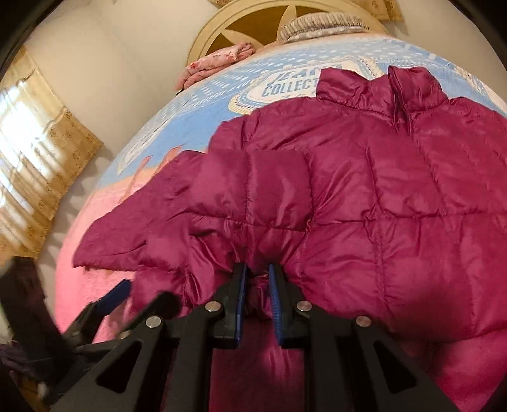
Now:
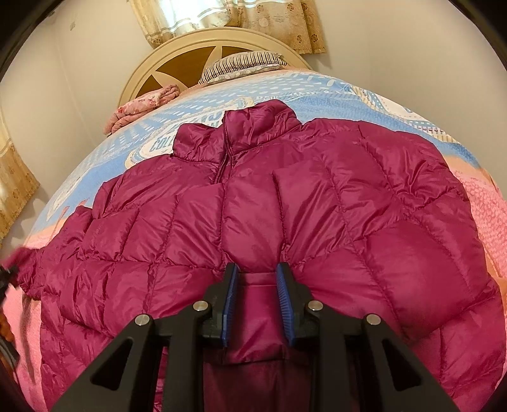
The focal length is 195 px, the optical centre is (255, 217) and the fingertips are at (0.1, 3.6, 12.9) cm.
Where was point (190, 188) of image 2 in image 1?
[379, 137]
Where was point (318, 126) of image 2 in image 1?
[469, 105]
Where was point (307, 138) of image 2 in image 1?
[465, 115]
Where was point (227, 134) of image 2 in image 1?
[402, 90]
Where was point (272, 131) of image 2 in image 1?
[432, 99]
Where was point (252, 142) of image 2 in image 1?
[422, 104]
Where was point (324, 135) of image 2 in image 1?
[477, 117]
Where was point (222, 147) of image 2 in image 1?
[390, 101]
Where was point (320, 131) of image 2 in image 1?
[472, 111]
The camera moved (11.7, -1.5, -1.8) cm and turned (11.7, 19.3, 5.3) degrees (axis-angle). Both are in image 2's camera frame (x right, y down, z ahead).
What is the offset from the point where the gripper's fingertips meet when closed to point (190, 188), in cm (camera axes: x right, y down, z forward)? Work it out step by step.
In image 1: (379, 137)
Lens distortion: too large to triangulate
Depth ≈ 19.1 cm
Right of the camera ≈ -6.6 cm
Down from the camera ≈ -3.0 cm
Offset = (right, down, depth) − fingertips = (-6.6, -3.0, 19.1) − (0.1, 3.6, 12.9) = (-6.7, -6.6, 6.2) cm
Would closing now pinch that exact spot? no
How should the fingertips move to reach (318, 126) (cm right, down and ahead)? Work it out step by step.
In image 1: (469, 105)
Lens distortion: too large to triangulate
Depth ≈ 20.5 cm
Right of the camera ≈ 7.6 cm
Down from the camera ≈ -10.9 cm
Offset = (right, down, depth) − fingertips = (7.6, -10.9, 20.5) − (0.1, 3.6, 12.9) = (7.5, -14.5, 7.6) cm
Would closing now pinch that exact spot? no
